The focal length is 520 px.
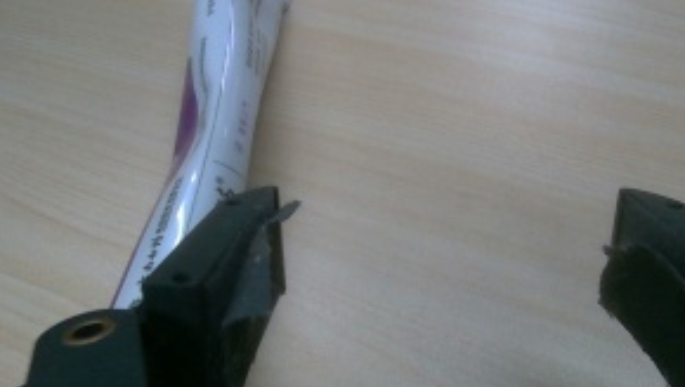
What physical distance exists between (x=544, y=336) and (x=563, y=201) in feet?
0.146

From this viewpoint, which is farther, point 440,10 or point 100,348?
point 440,10

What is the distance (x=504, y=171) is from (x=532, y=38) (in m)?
0.070

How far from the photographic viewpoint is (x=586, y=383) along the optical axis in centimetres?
12.3

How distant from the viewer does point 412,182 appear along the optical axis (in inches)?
6.58

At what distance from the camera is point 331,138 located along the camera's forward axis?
0.184 m

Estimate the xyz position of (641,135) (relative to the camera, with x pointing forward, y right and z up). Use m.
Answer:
(0.163, 0.101, 0.020)

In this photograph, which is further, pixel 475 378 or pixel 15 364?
pixel 15 364

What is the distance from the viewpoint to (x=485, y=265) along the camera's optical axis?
0.146 meters

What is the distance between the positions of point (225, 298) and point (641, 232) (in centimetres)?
6.8

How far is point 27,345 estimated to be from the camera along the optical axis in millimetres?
155

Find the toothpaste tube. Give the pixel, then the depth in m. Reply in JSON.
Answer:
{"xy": [209, 102], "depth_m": 0.155}

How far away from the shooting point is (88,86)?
0.221 meters

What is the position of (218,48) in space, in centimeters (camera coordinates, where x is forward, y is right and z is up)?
(16.8, -3.9, 4.6)

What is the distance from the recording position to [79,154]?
0.198 m

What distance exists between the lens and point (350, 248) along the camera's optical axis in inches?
6.15

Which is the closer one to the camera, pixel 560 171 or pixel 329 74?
pixel 560 171

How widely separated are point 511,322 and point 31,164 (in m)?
0.176
